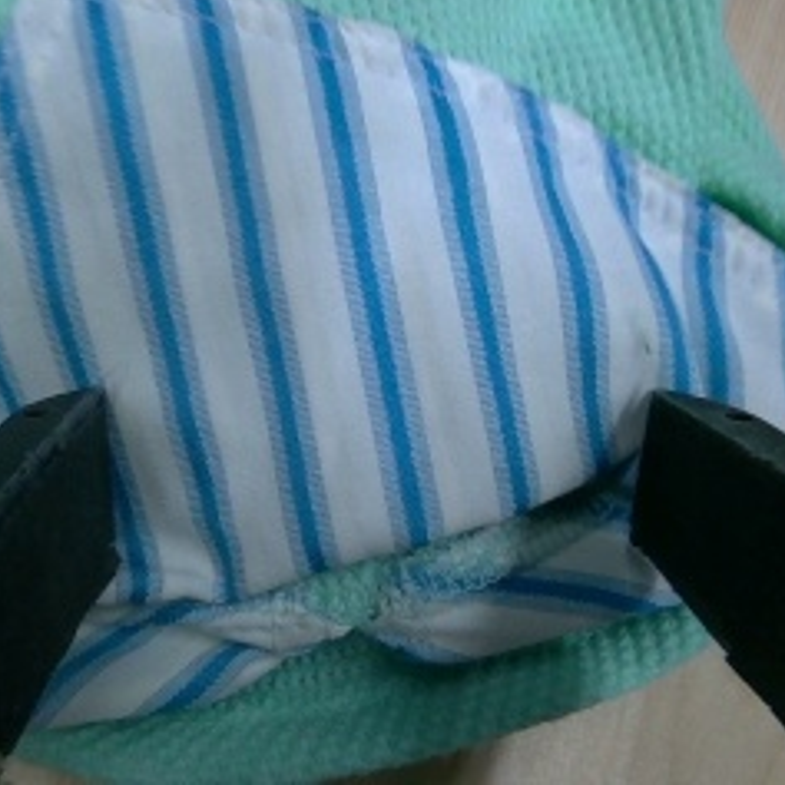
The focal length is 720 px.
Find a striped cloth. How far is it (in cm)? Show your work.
Position in the image: (375, 286)
Edge pixels: (285, 658), (496, 80)
Size in pixels = sqrt((496 - 285)^2 + (658 - 80)^2) = 615 px
Physical size ≈ 8.2 cm
Depth = focal length * physical size / size in pixels = 720 * 8.2 / 615 = 9.6 cm
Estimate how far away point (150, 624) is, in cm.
9.4
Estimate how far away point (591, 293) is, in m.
0.094
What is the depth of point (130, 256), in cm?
9.3
